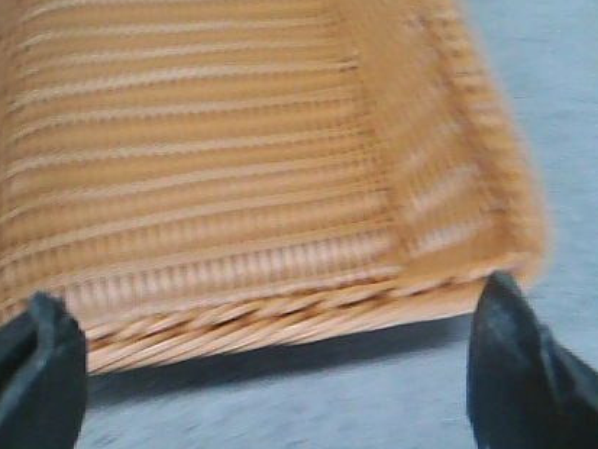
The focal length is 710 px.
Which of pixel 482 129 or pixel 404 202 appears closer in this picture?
pixel 482 129

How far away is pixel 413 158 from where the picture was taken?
31.3 cm

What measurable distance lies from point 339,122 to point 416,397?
13.8 cm

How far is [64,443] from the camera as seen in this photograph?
0.105 m

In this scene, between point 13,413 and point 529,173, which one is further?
point 529,173

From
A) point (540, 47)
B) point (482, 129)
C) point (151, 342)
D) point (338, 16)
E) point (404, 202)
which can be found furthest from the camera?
point (540, 47)

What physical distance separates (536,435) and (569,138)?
31.3 cm

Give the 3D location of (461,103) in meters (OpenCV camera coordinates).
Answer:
(0.067, -0.050, 0.292)

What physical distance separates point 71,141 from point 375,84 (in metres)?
0.148

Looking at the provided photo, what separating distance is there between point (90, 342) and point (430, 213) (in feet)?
0.489

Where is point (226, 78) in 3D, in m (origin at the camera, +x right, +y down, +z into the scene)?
(-0.037, -0.075, 0.363)

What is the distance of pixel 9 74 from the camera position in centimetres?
35.3

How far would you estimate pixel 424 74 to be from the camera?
315 mm

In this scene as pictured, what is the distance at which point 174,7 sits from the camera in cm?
39.3

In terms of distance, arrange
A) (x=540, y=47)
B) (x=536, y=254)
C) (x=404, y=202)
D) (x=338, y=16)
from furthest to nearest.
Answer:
(x=540, y=47) → (x=338, y=16) → (x=404, y=202) → (x=536, y=254)

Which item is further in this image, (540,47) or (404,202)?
(540,47)

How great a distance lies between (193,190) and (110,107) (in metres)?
0.067

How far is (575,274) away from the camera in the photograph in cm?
32.3

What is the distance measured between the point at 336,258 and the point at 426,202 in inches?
1.79

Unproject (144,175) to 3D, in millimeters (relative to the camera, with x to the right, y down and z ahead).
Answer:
(-71, -22, 323)

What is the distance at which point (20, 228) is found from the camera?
30.6 cm

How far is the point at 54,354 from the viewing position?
9.5cm

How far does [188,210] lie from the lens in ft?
1.033
